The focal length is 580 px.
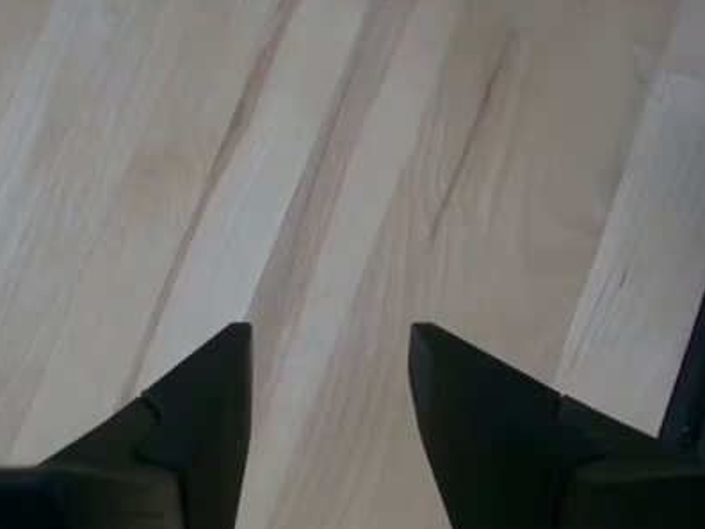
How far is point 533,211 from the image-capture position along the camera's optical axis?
0.28 m

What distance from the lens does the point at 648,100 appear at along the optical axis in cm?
27.7

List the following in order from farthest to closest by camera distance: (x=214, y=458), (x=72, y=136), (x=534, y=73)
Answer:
(x=72, y=136) → (x=534, y=73) → (x=214, y=458)

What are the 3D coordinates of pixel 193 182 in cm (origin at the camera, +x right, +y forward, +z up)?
(-8.4, 29.7, 4.3)

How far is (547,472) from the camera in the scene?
67 mm

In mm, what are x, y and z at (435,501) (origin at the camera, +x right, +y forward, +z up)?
(35, 260, -104)

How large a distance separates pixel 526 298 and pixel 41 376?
0.25 metres

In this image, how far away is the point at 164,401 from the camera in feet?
0.23

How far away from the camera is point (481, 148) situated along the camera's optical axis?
0.28m

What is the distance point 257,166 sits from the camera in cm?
29.4

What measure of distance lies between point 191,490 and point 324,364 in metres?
0.21

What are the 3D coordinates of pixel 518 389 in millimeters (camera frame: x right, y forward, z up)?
(22, 81, -17)

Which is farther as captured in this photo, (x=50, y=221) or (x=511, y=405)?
(x=50, y=221)

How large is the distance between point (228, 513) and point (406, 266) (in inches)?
7.99

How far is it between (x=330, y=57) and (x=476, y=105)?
0.257 feet

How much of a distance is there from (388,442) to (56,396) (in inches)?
6.79

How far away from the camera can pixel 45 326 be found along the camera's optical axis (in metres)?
0.29

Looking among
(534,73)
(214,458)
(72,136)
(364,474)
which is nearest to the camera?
(214,458)

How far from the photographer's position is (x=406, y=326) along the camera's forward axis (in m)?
0.27

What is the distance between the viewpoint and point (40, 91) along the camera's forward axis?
0.32m

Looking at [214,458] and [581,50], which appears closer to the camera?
[214,458]

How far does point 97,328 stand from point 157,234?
0.193 feet

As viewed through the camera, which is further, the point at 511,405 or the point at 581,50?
the point at 581,50
